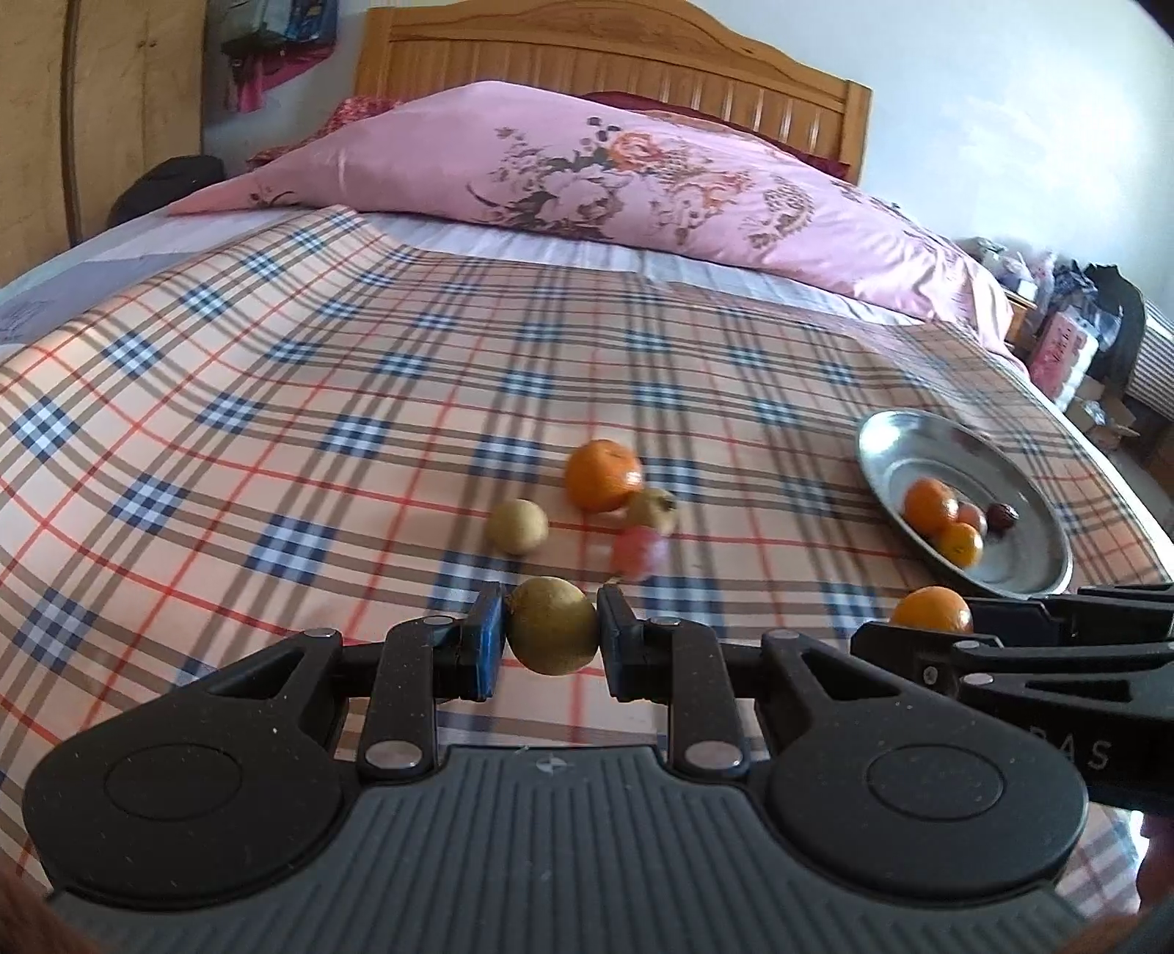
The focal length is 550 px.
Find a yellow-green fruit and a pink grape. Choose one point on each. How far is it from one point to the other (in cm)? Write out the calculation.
Yellow-green fruit: at (552, 634), depth ≈ 13.0 cm
Pink grape: at (637, 551), depth ≈ 25.6 cm
Gap across the image ≈ 3.9 cm
Depth gap = 25.6 − 13.0 = 12.6 cm
Straight-line distance = √(gap across the image² + depth gap²) = √(3.9² + 12.6²) = 13.2 cm
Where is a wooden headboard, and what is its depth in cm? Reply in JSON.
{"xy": [666, 51], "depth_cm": 152.3}
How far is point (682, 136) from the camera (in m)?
0.856
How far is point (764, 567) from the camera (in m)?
0.278
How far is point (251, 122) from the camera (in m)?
1.715
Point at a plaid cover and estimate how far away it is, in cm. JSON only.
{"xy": [283, 435], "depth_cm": 32.1}
